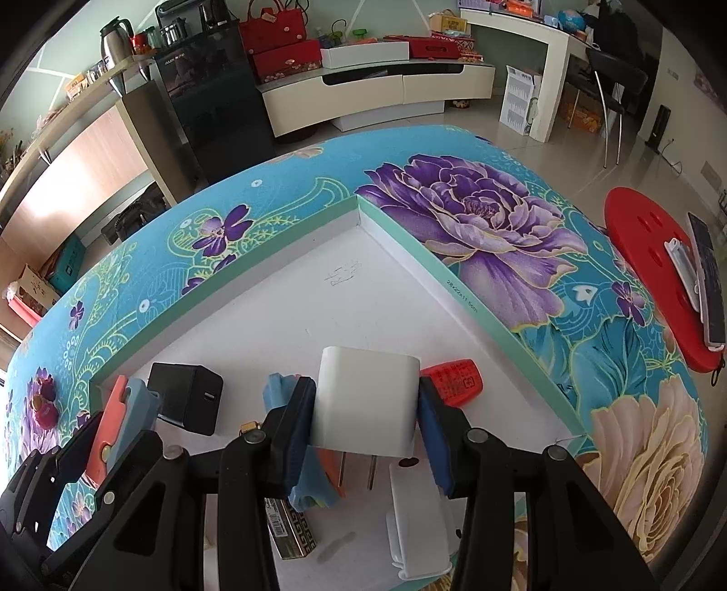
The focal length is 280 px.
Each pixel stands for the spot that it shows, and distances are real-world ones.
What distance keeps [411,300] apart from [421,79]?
55.60 inches

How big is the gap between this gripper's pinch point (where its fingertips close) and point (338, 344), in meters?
0.06

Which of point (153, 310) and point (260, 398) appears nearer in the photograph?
point (260, 398)

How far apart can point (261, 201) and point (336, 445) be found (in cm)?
24.6

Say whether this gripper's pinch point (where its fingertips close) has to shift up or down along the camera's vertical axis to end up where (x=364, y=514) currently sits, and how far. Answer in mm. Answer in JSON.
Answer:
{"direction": "down", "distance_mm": 76}

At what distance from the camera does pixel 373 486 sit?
0.13 m

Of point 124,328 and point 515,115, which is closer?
point 124,328

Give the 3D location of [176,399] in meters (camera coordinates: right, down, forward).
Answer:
(-0.114, 0.053, 0.138)

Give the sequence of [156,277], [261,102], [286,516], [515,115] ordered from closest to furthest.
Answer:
1. [286,516]
2. [156,277]
3. [261,102]
4. [515,115]

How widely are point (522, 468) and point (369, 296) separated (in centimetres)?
14.9

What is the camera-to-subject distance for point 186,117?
70.4cm

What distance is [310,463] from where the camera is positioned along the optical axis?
113 mm

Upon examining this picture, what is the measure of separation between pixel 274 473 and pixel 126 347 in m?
0.19

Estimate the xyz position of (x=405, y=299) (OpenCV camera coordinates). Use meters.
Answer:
(0.030, -0.009, 0.191)

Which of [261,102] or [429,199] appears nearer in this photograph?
[429,199]

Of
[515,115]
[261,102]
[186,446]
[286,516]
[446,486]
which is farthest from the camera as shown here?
[515,115]

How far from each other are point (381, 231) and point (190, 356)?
177 mm

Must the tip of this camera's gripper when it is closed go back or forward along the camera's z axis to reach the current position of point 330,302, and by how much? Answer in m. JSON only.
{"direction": "forward", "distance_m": 0.066}

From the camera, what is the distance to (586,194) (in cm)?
91.4

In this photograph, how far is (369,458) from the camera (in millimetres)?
142

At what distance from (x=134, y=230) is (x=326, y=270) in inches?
46.28

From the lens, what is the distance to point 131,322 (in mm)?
205

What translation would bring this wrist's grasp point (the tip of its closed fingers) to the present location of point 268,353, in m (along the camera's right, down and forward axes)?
(-0.065, -0.009, 0.051)

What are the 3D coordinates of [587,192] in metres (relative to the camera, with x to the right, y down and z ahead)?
(1.088, -0.578, 0.921)

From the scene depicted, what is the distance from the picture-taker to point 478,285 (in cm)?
18.9

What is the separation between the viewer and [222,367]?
0.583ft

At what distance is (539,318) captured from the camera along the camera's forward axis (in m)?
0.17
